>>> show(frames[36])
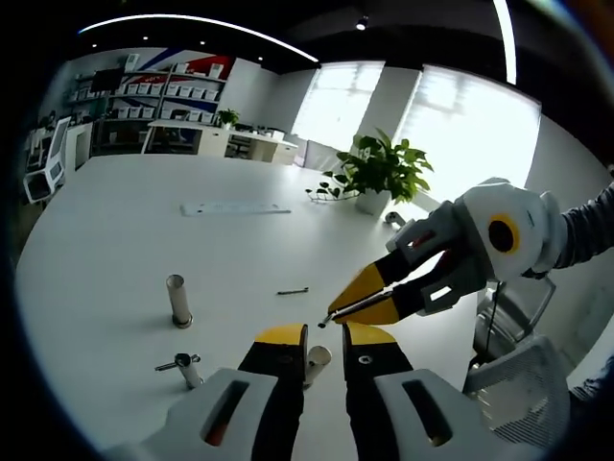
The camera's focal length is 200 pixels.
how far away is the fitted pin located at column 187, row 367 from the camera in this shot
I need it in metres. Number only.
0.099
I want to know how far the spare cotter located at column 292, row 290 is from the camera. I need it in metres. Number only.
0.302
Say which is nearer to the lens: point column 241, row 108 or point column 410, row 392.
point column 410, row 392
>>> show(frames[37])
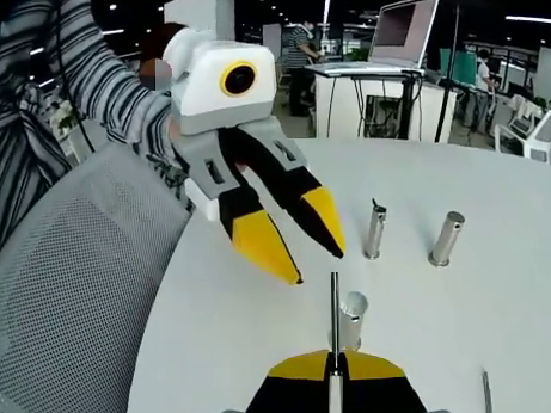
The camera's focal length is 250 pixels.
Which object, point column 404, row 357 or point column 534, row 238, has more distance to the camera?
point column 534, row 238
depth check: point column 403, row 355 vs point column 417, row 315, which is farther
point column 417, row 315
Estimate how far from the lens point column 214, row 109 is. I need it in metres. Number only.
0.167
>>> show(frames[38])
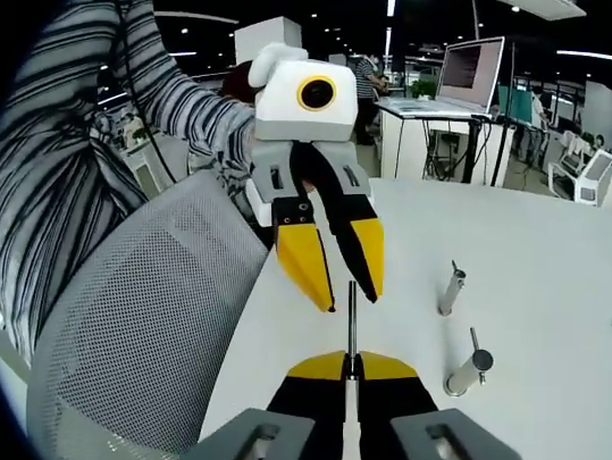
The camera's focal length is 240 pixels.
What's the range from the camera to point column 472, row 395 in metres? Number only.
0.143
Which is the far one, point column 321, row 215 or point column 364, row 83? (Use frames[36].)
point column 364, row 83
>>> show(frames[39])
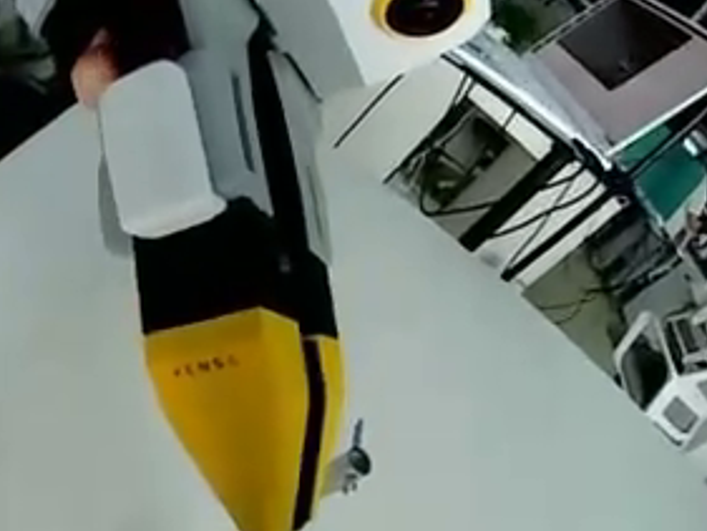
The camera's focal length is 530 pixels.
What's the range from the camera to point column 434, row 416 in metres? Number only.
0.375
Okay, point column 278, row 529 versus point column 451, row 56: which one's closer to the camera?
point column 278, row 529
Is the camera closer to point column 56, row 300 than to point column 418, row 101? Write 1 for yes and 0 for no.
1
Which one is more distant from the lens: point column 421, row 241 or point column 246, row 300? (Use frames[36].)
point column 246, row 300
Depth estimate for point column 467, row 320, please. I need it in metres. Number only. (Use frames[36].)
0.381
